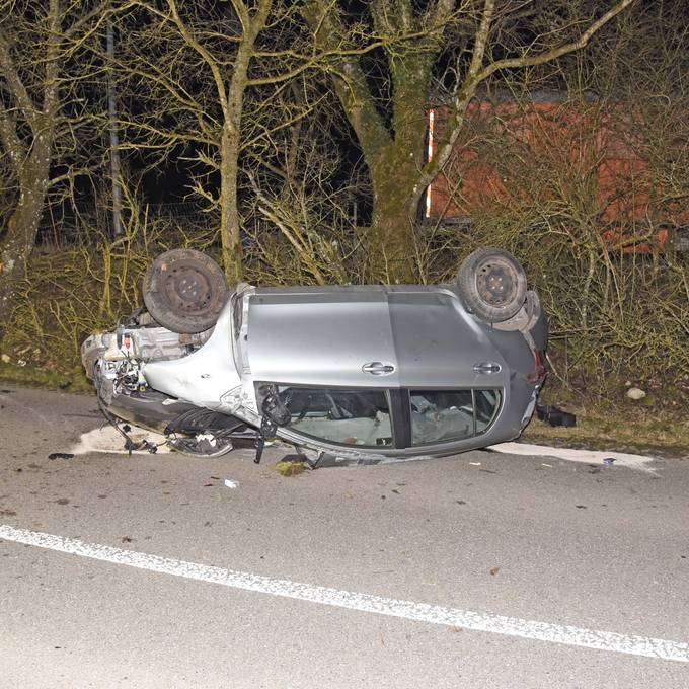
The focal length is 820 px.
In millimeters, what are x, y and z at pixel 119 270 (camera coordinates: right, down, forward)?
(-2941, -972, 10758)

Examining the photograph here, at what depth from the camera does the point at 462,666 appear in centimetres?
394

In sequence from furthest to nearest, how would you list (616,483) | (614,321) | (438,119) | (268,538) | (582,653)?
1. (438,119)
2. (614,321)
3. (616,483)
4. (268,538)
5. (582,653)

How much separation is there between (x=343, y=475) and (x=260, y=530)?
1170 mm

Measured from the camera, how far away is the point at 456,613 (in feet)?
14.5

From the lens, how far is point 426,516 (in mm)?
5676

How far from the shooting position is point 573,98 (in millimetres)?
9586

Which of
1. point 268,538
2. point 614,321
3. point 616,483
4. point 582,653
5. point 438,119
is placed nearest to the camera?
point 582,653

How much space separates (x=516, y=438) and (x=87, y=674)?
4.13 meters

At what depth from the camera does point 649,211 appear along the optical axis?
368 inches

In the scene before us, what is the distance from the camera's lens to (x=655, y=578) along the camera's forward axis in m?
4.83

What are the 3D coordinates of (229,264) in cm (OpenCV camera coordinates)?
(-135, -93, 966)

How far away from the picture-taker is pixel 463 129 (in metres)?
10.4

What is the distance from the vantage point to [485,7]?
930cm

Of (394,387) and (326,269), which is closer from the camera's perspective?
(394,387)

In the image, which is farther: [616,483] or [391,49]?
[391,49]

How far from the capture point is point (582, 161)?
923 cm

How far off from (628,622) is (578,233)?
18.9 feet

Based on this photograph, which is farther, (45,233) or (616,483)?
(45,233)

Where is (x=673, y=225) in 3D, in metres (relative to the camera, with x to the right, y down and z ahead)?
(3.68, -1.33, 9.23)

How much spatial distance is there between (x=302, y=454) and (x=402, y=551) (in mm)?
1390

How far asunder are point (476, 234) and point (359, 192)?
301 cm

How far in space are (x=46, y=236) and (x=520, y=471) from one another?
28.8 feet
